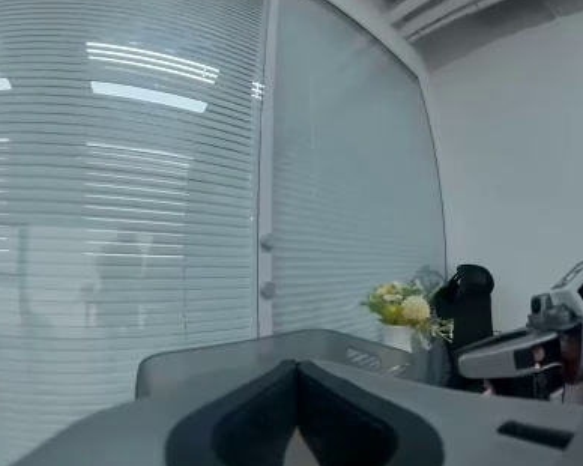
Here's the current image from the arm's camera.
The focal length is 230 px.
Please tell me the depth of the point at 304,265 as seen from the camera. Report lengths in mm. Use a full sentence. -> Seen from the camera, the point at 304,265 lies at a depth of 591 mm.
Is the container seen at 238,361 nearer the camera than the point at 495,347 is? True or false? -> False
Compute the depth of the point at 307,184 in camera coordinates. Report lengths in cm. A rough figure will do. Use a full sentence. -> In camera coordinates, the point at 307,184 has a depth of 63 cm.
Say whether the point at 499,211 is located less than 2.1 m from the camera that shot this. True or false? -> True
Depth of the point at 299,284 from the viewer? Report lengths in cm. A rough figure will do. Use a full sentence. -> The point at 299,284 lies at roughly 57 cm from the camera.
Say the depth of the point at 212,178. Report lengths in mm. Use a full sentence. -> From where the picture was taken, the point at 212,178 is about 478 mm away.
